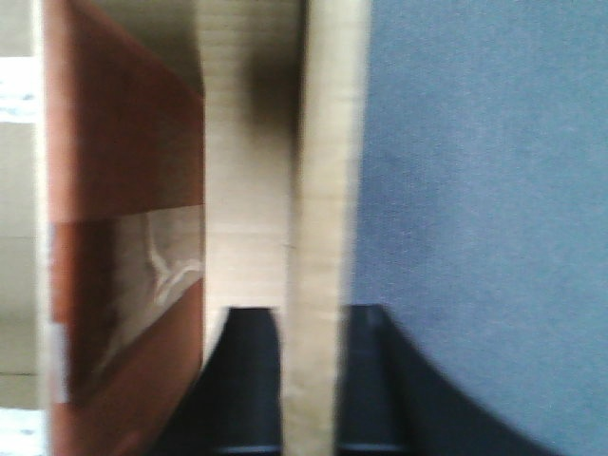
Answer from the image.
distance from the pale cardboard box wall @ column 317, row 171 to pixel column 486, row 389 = 23.8 centimetres
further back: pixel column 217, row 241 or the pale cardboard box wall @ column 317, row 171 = pixel column 217, row 241
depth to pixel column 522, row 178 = 26.4 centimetres
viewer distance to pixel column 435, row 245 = 27.1 centimetres
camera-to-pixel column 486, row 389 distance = 25.7 centimetres
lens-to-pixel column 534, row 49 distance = 25.9 centimetres
